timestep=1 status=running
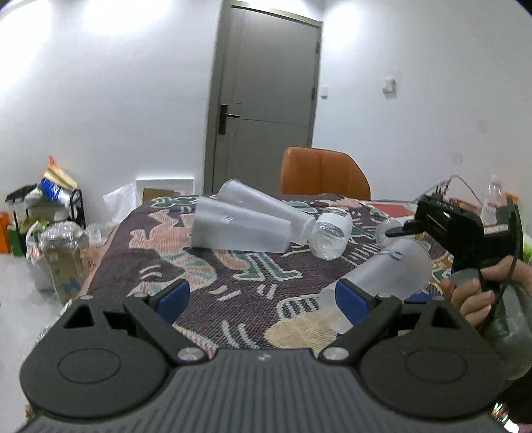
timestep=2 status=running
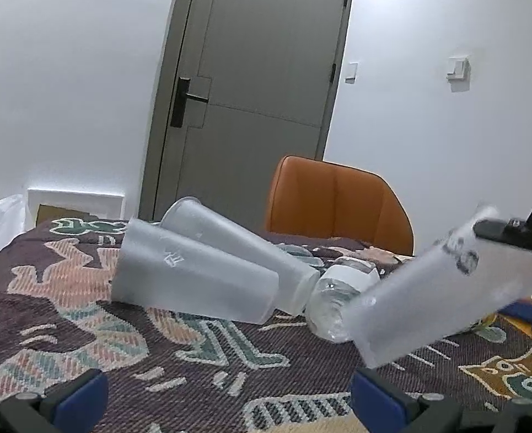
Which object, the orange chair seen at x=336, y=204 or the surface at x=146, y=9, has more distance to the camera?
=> the surface at x=146, y=9
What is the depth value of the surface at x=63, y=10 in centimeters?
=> 146.1 cm
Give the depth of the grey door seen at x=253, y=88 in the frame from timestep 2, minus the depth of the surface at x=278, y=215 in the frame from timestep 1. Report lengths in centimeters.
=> 143.1 cm
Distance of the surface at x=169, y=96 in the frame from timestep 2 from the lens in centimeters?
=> 172.8 cm
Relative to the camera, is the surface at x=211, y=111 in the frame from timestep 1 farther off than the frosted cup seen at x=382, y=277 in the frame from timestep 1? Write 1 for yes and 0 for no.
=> 1
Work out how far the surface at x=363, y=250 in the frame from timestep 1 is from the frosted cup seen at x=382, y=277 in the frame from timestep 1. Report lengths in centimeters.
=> 20.6 cm
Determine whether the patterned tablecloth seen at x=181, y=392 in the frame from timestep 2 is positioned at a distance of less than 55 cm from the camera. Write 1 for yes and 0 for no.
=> 1
